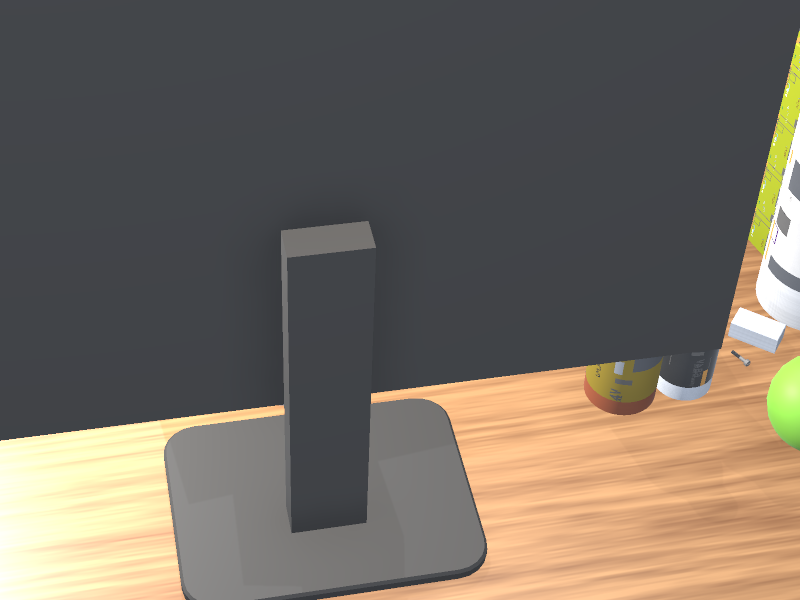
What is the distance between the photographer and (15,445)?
1257mm

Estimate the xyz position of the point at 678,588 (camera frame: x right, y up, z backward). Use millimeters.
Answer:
(198, -206, -1184)

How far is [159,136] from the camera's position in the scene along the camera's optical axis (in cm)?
95.6

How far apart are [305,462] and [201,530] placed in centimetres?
10.7

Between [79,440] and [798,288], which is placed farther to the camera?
[798,288]

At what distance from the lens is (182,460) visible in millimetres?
1239

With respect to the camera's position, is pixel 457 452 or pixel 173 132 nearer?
pixel 173 132

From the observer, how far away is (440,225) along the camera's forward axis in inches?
41.34

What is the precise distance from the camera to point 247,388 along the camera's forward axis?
1118 millimetres

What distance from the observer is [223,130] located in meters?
0.962

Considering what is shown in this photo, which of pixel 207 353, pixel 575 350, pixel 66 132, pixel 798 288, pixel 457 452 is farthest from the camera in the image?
pixel 798 288

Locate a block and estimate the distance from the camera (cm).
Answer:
(757, 330), 135.1 cm

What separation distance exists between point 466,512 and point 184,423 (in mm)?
232

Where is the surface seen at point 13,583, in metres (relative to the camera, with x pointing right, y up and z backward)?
(-0.271, -0.199, -1.167)

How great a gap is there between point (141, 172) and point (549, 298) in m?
0.300

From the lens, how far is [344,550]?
118.5 centimetres

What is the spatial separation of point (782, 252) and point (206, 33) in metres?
0.607

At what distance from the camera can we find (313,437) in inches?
44.34
